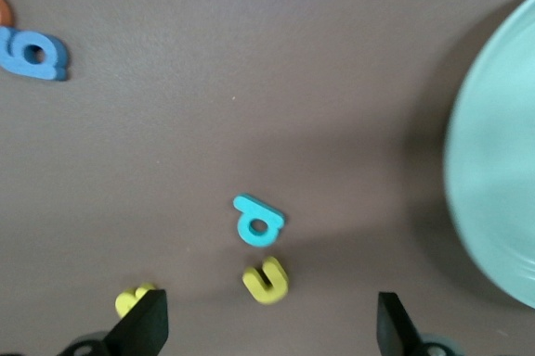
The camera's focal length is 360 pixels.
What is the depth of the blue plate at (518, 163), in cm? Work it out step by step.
Actual size: about 15.8 cm
Edge pixels: (519, 6), (519, 299)
Size in pixels = 299 - 6 = 293 px
Depth = focal length * actual size / size in pixels = 360 * 15.8 / 293 = 19.4 cm
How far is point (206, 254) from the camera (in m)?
0.223
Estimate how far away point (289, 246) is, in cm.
22.2
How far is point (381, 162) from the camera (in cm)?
21.1
